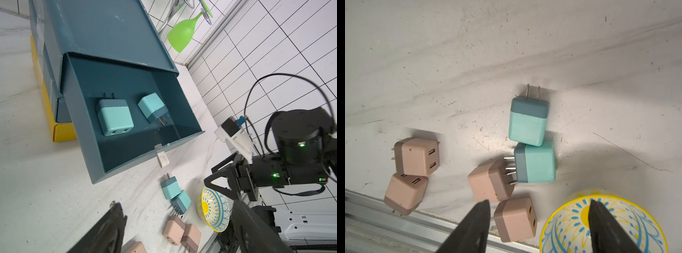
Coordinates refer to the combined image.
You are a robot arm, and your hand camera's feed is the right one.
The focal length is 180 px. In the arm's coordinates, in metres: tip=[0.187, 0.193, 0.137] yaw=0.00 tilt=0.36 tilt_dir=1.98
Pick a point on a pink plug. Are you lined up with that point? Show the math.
Pink plug: pixel (489, 183)
Where the gripper would land: (553, 147)
Gap right in the image ≈ -0.077 m
Gap up in the image ≈ -0.047 m
Image right, in the arm's axes = (cos(yaw), sin(yaw)) = (cos(0.00), sin(0.00)) = (1.000, 0.000)
Image up, in the arm's axes = (-sin(yaw), cos(yaw)) = (0.000, 1.000)
Move = gap right · image right + gap up · image up = -0.077 · (1.000, 0.000) + (-0.047) · (0.000, 1.000) = (-0.077, -0.047) m
Goal = tip + move = (0.187, 0.193) + (-0.077, -0.047) = (0.110, 0.146) m
Distance to move = √((-0.077)² + (-0.047)²) = 0.090 m
Lined up (within 0.02 m)? 0.090 ≥ 0.02, so no
